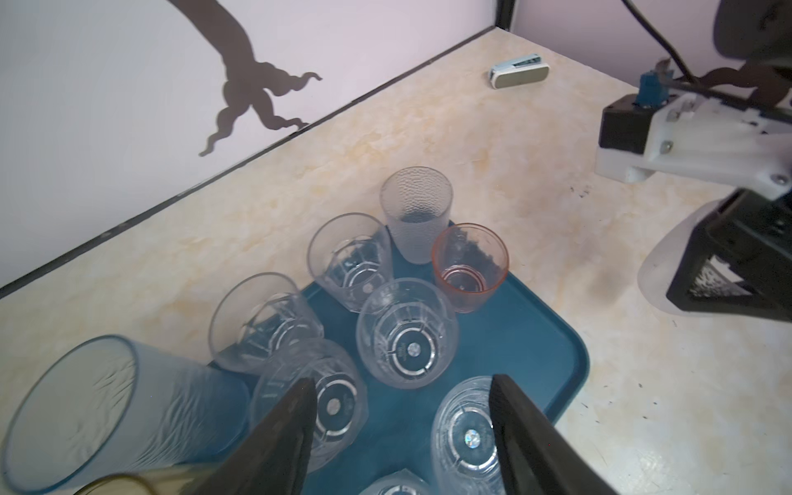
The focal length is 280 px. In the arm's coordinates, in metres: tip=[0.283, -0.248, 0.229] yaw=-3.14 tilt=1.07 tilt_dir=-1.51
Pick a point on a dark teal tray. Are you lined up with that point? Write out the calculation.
Dark teal tray: pixel (518, 341)
Where the gripper would land if it went straight down: (423, 423)
Gap right in the image ≈ 0.106 m
Gap up in the image ≈ 0.068 m
Image right, in the arm's axes = (cos(yaw), sin(yaw)) = (cos(-3.14), sin(-3.14)) = (-1.000, -0.002)
Image up, in the arm's axes = (-sin(yaw), cos(yaw)) = (0.002, -1.000)
Move = gap right * image right + gap up * image up = 0.106 * (-1.000, -0.002) + 0.068 * (0.002, -1.000) = (-0.106, -0.068) m
New position = tip + move = (0.283, -0.248) + (-0.106, -0.068) = (0.177, -0.316) m
Length of the move = sqrt((-0.106)^2 + (-0.068)^2) = 0.126 m
Lined up (within 0.02 m)? 0.126 >= 0.02, so no
